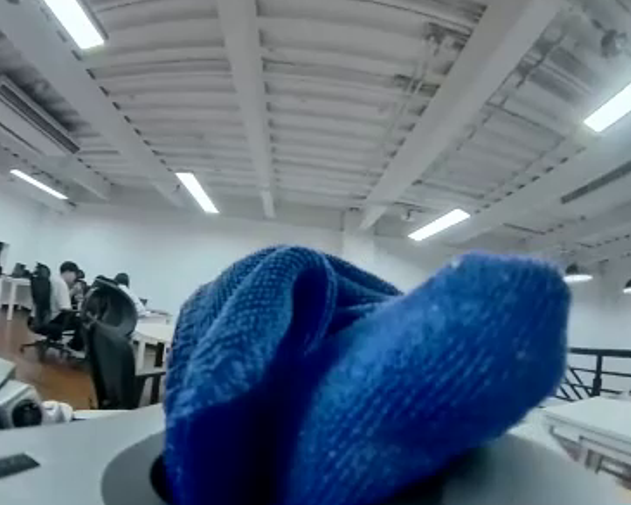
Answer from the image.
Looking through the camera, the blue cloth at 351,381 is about 7.9 centimeters away.
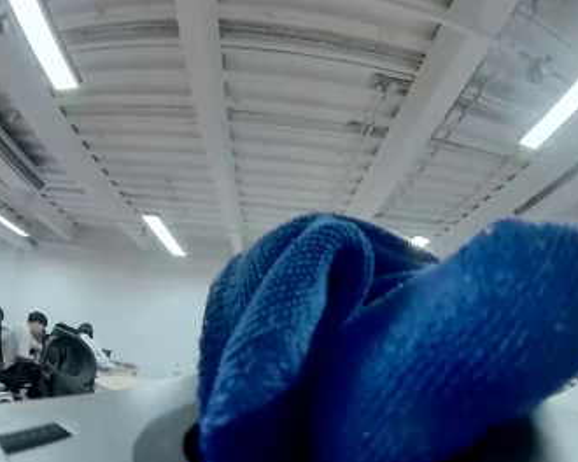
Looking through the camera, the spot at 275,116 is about 206.7 centimeters away.
